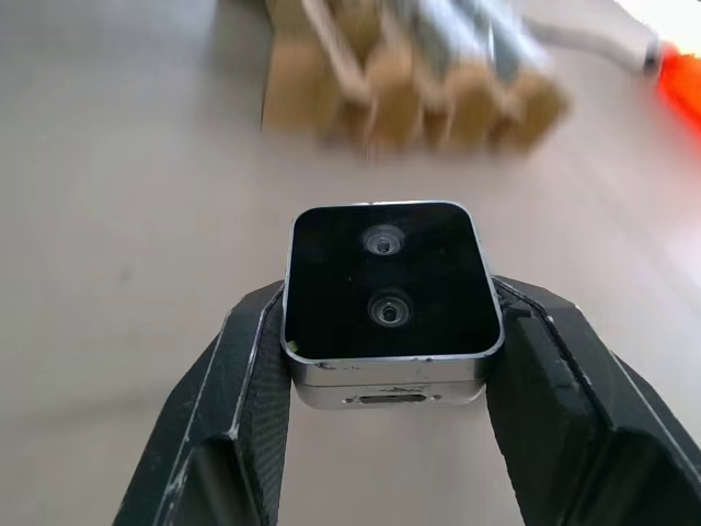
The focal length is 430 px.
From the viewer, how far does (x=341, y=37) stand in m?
0.219

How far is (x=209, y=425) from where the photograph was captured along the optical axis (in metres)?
0.057

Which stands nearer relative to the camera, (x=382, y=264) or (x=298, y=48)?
(x=382, y=264)

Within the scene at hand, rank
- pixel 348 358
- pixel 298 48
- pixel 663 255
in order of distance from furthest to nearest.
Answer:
pixel 663 255 > pixel 298 48 > pixel 348 358

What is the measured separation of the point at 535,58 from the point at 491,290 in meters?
0.199

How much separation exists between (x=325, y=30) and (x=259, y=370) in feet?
0.621

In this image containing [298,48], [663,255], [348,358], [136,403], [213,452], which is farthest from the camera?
[663,255]

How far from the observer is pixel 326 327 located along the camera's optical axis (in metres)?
0.082

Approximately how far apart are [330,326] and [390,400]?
0.069 ft

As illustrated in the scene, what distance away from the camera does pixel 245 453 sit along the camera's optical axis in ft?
0.190

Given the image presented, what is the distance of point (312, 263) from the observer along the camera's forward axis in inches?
3.60

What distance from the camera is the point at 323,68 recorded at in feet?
0.653

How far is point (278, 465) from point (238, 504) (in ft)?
0.040

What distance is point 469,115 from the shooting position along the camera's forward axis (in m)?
0.230

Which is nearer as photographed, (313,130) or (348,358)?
(348,358)

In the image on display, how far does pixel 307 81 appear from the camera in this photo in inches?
7.96

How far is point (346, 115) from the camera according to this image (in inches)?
8.13

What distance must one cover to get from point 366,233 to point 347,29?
0.173 meters

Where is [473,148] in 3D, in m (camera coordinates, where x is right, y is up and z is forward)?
(0.073, 0.063, 0.249)

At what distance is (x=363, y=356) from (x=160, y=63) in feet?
0.670

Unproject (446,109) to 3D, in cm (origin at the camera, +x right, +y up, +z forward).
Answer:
(5.0, 7.5, 21.7)

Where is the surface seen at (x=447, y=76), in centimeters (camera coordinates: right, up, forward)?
(5.1, 9.3, 22.1)

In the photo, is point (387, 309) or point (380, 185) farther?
point (380, 185)
